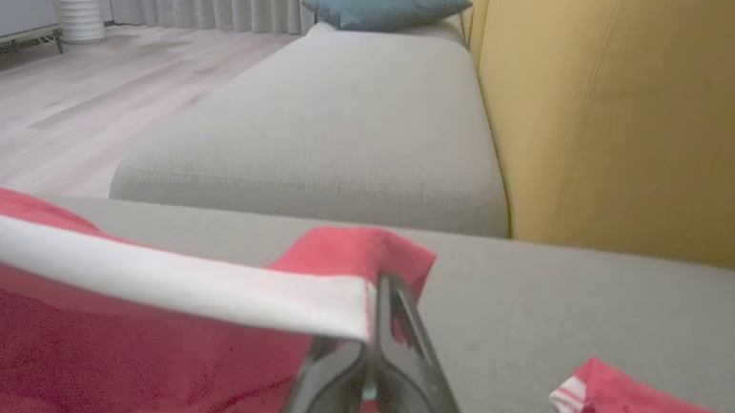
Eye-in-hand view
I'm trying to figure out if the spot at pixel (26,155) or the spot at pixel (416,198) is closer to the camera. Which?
The spot at pixel (416,198).

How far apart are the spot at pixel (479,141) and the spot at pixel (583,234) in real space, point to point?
10.6 in.

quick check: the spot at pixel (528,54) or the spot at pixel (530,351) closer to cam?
The spot at pixel (530,351).

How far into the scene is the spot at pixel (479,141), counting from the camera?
29.6 in.

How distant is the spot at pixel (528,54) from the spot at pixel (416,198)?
11.2 in.

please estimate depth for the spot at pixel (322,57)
45.6 in.

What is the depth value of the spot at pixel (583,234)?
20.8 in.

